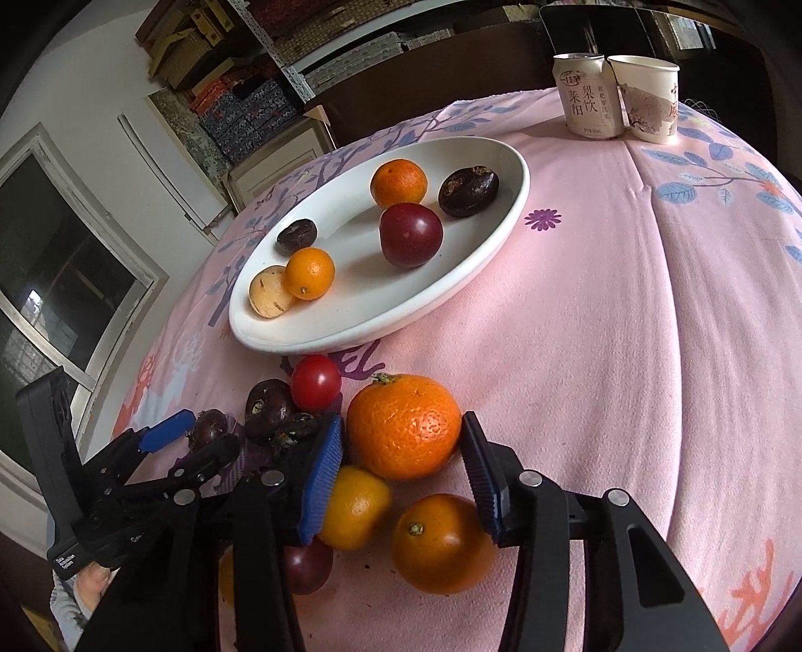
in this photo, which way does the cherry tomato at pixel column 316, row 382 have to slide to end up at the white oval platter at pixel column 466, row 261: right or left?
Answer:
right
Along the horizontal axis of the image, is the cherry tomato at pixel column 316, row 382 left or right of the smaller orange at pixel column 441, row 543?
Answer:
left
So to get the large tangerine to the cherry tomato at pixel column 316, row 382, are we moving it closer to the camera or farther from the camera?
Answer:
farther
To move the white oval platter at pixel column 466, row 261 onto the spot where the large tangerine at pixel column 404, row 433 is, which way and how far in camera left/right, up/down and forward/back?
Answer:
left 2.8 cm / down 6.6 cm / back 2.9 cm
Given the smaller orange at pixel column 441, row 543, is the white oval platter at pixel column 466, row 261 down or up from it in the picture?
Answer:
up
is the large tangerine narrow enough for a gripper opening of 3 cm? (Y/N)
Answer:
N
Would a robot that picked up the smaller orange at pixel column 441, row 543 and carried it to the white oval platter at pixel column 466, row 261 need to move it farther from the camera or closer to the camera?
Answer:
farther
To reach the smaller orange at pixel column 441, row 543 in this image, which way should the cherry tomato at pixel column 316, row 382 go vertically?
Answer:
down
